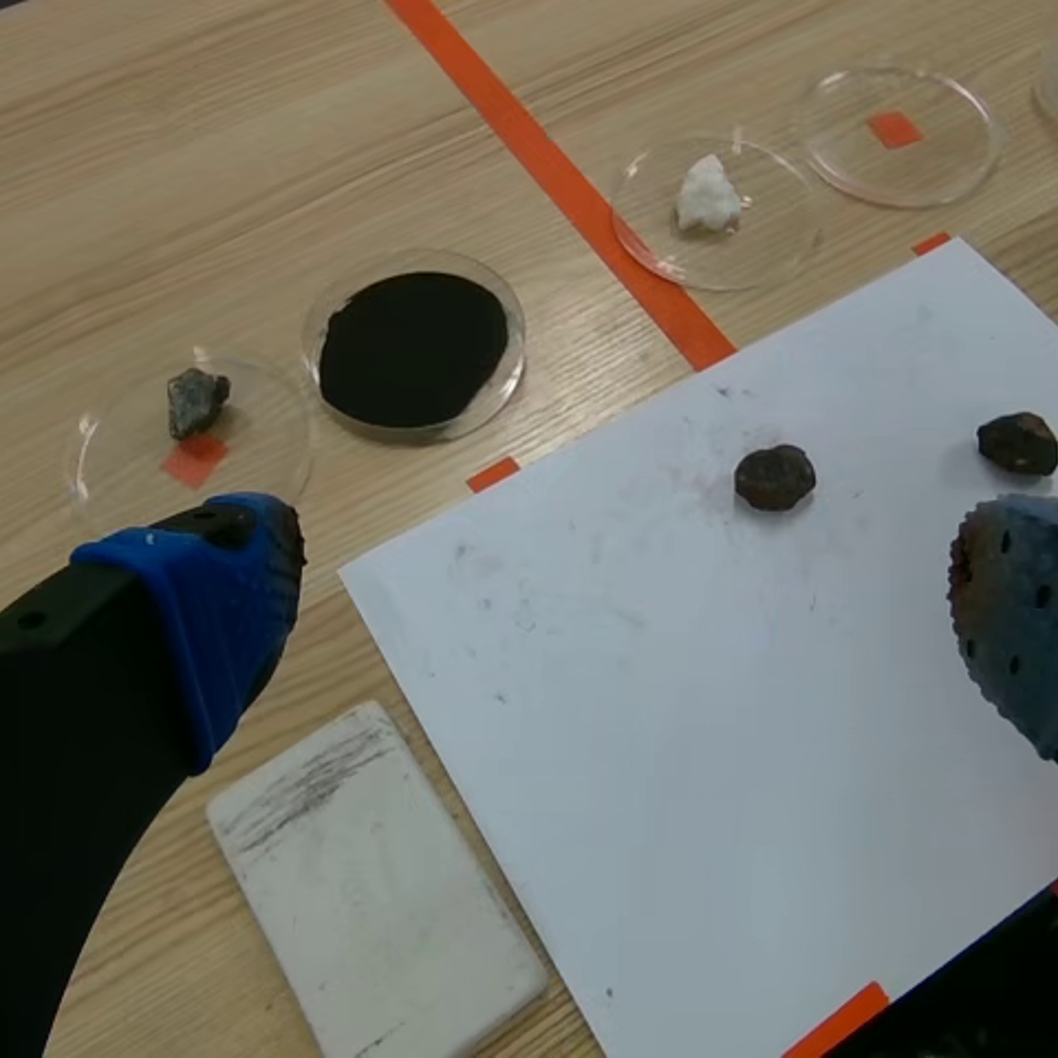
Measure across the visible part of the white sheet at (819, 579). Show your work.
Physical size ≈ 21.7 cm
Opposite edges: (706, 372), (1004, 918)
Size in pixels = sqrt((1004 - 706)^2 + (918 - 372)^2) = 622 px
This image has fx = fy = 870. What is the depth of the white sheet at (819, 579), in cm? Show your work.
Depth = focal length * physical size / size in pixels = 870 * 21.7 / 622 = 30.4 cm
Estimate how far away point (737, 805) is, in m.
0.277
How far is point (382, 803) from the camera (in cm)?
27.2
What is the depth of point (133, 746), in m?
0.086
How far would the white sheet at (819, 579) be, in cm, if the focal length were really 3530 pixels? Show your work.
Depth = focal length * physical size / size in pixels = 3530 * 21.7 / 622 = 123.2 cm
